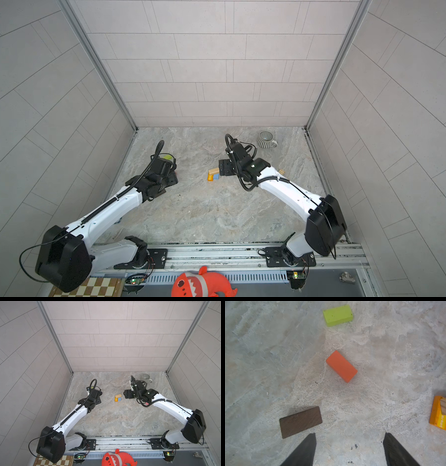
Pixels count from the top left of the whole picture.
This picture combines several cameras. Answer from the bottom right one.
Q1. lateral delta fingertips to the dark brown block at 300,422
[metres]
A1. left: 0.08 metres

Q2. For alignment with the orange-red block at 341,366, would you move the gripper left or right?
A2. left

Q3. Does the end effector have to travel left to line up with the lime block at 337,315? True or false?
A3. true

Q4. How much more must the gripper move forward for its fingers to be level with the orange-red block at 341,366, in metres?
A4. 0.14 metres

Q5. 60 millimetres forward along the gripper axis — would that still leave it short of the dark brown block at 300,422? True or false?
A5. true

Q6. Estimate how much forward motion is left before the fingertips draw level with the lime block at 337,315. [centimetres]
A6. 21 centimetres

